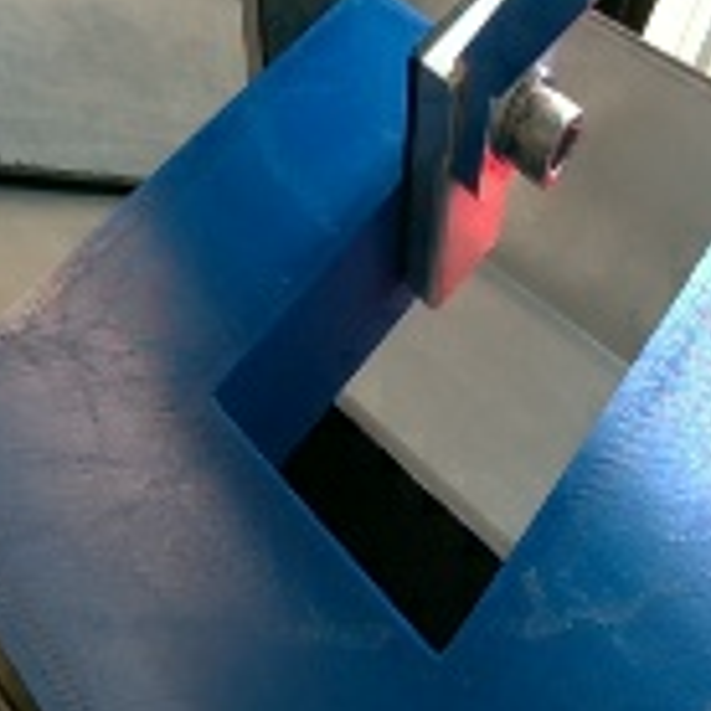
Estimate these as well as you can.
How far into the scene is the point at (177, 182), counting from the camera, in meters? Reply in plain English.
Along the camera's viewing axis, the point at (177, 182) is 0.184 m out.
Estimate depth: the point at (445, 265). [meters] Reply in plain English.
From the viewpoint of this photo, the point at (445, 265) is 0.193 m away.
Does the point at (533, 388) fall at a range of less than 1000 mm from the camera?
yep
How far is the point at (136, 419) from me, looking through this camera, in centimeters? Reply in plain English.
The point at (136, 419) appears at a camera distance of 15.7 cm.
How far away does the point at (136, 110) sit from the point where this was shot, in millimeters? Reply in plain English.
Looking through the camera, the point at (136, 110) is about 350 mm away.
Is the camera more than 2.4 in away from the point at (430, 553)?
yep
